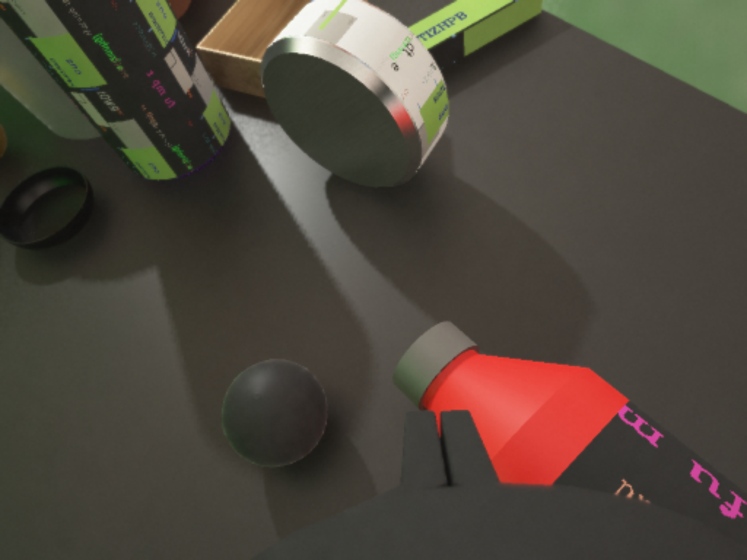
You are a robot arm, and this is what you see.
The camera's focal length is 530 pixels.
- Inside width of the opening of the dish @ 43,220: 5.1 centimeters
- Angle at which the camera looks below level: 59°
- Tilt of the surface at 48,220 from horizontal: 0°
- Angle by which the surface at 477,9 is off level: 0°
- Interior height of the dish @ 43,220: 1.1 centimeters
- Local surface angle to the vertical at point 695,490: 61°
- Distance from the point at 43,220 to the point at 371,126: 20.3 centimeters
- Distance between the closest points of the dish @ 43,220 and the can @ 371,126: 11.5 centimeters
